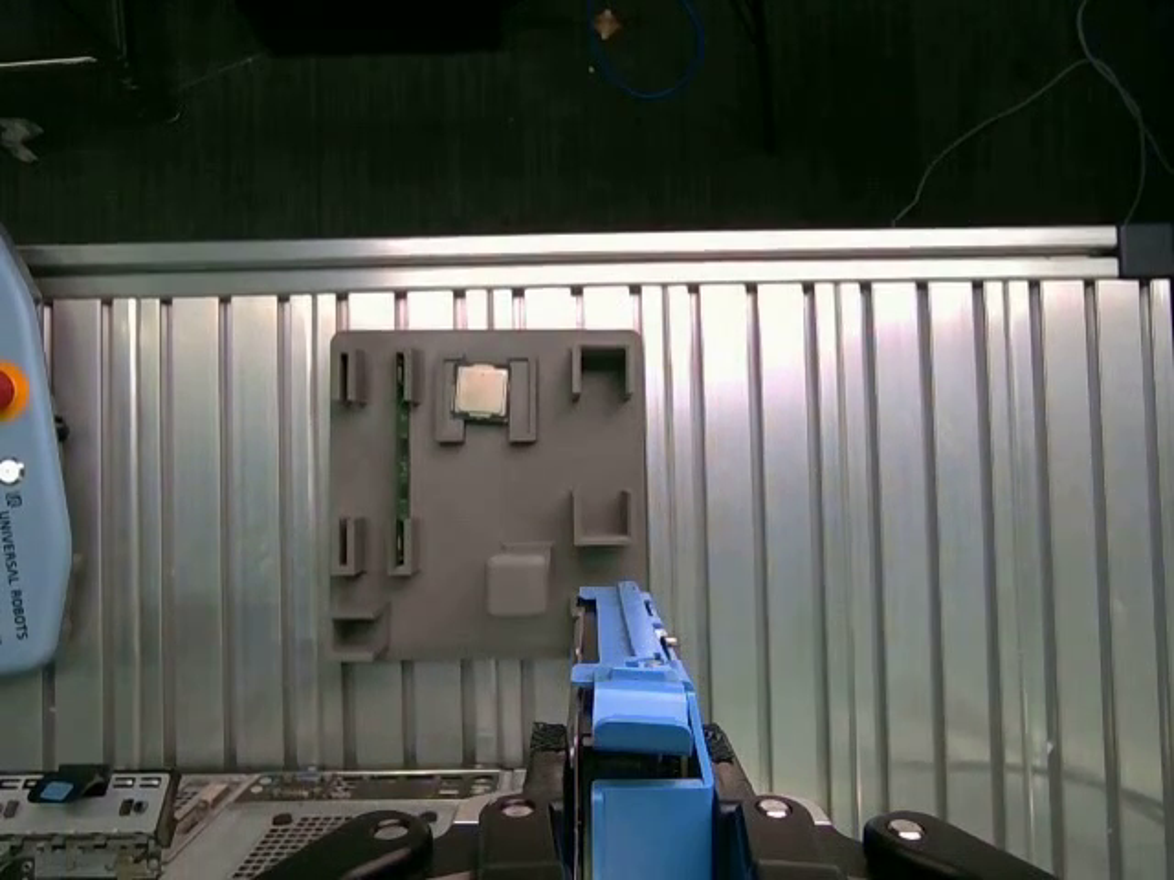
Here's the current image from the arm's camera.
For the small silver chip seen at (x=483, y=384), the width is 3.3 centimeters.
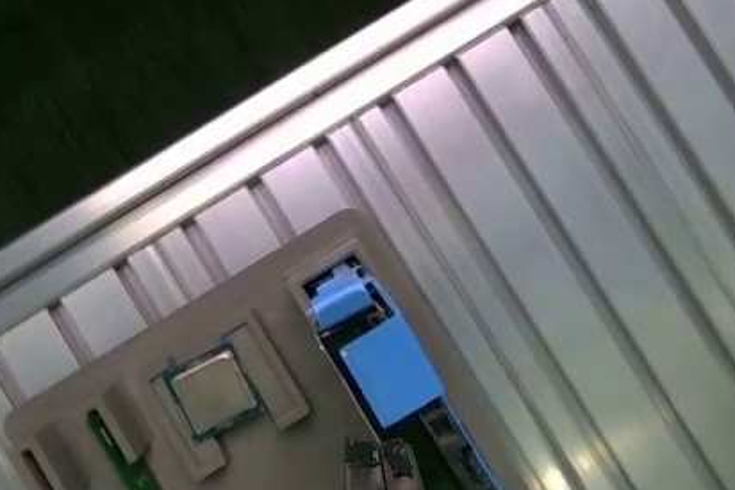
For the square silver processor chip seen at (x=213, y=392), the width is 3.3 centimeters.
